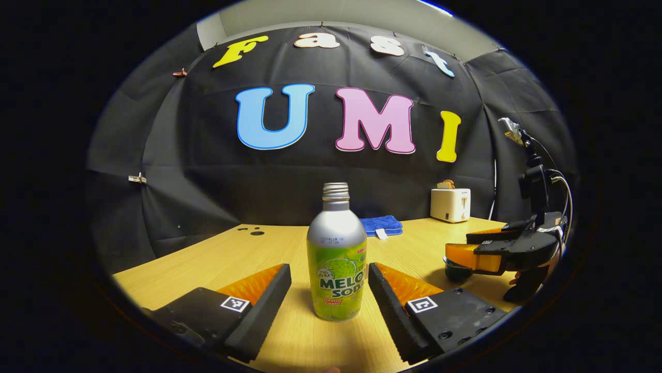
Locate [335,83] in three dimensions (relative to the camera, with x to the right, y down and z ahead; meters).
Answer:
(0.023, -0.520, 0.581)

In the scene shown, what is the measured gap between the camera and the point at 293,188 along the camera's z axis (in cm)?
63.7

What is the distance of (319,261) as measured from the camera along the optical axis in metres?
0.152

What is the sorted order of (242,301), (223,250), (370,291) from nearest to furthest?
(242,301)
(370,291)
(223,250)

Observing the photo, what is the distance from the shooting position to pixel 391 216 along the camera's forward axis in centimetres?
71.0

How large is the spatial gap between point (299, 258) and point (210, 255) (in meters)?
0.268

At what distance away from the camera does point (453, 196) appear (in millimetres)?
594

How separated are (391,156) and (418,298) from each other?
666 millimetres

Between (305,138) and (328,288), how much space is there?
581 millimetres

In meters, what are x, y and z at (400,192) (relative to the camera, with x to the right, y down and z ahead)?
(0.315, 0.017, 0.700)

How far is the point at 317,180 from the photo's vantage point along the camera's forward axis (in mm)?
642

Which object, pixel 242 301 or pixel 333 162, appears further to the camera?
pixel 333 162

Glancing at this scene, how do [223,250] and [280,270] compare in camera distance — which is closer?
[280,270]

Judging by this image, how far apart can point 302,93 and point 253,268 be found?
708 mm

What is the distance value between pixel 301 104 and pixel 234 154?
35.2cm

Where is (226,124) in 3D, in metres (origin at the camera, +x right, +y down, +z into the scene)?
(-0.442, -0.314, 0.547)

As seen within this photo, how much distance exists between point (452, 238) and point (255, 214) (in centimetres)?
75.8

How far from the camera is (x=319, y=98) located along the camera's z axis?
1.921ft

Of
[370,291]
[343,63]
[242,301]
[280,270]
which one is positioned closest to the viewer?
[242,301]

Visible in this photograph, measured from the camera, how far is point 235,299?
7.0 cm

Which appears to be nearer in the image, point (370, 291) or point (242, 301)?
point (242, 301)

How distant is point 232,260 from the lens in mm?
347

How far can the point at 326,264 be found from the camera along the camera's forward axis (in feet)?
0.489
